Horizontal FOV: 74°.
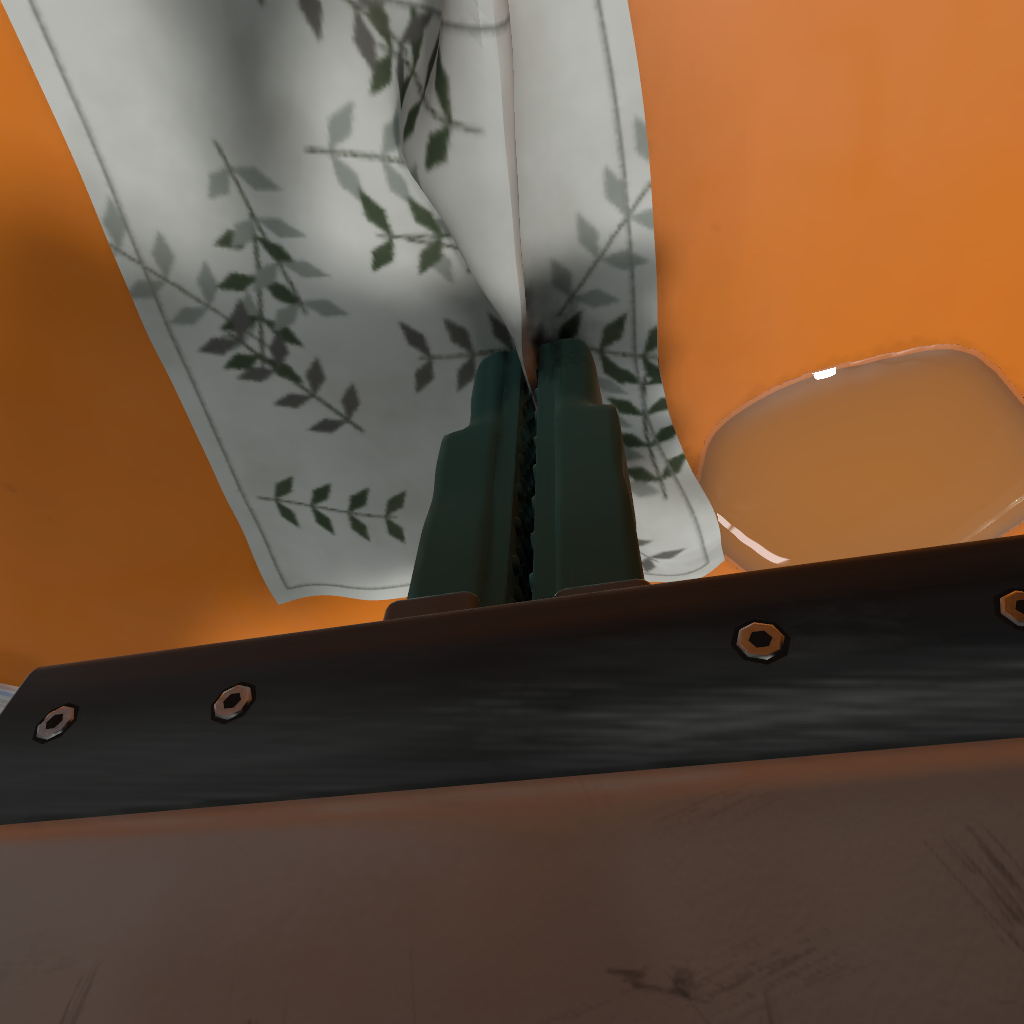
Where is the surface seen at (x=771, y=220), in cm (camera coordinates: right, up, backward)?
(5.0, 5.6, -13.1)

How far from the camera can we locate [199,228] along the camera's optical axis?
0.133m

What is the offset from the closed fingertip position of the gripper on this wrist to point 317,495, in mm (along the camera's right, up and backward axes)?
(-55, -24, -22)

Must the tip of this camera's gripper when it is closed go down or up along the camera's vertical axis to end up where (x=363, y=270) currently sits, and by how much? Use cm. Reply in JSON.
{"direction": "up", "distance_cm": 2.0}

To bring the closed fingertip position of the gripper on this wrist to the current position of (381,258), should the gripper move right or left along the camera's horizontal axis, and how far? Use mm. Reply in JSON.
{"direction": "left", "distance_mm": 32}

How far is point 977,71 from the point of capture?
4.53 inches

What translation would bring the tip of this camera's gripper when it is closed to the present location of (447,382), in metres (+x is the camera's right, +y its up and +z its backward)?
(-0.021, 0.001, -0.003)

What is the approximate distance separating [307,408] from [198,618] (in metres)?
0.087

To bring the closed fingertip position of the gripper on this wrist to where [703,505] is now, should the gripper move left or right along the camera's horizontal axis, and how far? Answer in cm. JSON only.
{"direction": "right", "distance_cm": 3.9}

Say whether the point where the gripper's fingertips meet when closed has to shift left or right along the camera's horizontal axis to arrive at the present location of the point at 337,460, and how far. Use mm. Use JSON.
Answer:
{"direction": "left", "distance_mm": 49}

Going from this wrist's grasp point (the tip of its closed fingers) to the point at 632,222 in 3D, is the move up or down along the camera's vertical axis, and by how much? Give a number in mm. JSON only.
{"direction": "up", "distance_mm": 28}

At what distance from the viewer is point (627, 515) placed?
9.5 centimetres

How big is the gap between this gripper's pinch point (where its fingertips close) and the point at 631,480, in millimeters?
31

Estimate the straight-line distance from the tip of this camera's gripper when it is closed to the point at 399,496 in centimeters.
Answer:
4.8

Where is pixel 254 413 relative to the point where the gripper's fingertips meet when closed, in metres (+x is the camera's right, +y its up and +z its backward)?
(-0.066, -0.005, -0.009)

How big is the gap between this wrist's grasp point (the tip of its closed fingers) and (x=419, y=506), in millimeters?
47

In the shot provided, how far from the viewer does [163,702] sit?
70mm

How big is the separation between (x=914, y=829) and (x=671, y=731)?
0.017 m

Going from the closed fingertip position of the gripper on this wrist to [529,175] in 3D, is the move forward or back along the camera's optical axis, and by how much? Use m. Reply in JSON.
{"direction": "back", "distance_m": 0.027}
